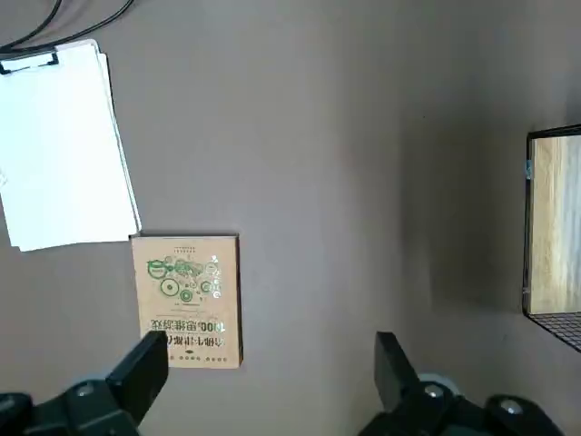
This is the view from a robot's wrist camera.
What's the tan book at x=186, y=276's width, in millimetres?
Around 176 mm
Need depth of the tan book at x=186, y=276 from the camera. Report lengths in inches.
Around 23 in
